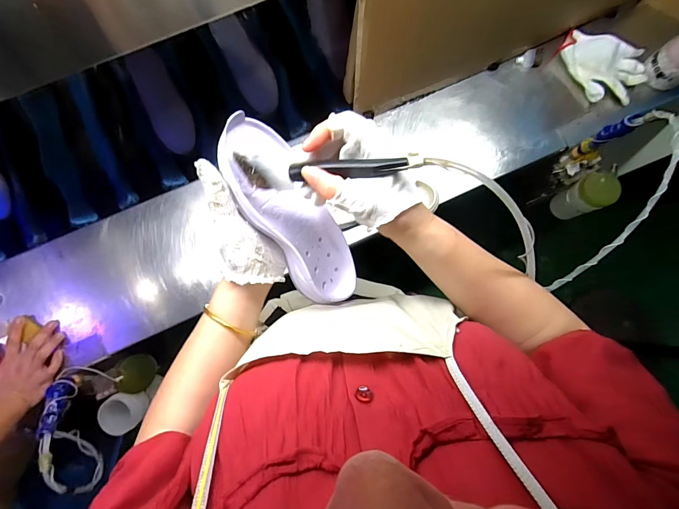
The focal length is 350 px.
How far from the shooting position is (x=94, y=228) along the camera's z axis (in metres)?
0.66

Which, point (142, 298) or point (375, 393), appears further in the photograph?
point (142, 298)

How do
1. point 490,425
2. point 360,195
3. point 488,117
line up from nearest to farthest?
point 490,425
point 360,195
point 488,117

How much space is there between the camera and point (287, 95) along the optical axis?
2.500 feet

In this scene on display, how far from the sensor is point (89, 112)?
72.5 cm

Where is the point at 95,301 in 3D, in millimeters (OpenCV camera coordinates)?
(-451, 86, 644)

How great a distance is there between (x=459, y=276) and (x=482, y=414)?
129 mm

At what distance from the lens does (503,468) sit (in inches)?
7.56

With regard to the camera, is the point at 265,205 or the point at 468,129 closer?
the point at 265,205

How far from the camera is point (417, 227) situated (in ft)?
0.98

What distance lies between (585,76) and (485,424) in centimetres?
80.5

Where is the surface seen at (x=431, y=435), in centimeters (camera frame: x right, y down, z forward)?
(5.6, 11.0, 21.2)

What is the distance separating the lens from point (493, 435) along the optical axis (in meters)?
0.20

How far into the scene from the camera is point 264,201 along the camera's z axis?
34.8 centimetres

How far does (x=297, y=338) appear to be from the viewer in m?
0.30

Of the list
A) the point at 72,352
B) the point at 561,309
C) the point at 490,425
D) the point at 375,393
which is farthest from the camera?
the point at 72,352

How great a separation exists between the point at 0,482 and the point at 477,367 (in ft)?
3.39

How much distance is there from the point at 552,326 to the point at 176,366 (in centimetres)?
37.0

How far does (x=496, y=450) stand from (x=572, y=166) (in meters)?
0.73

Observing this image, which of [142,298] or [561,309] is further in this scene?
[142,298]

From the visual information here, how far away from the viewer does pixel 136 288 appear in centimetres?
65.4

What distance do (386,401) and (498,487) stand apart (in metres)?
0.08

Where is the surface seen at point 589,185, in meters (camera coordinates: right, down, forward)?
(0.532, -0.146, 0.740)
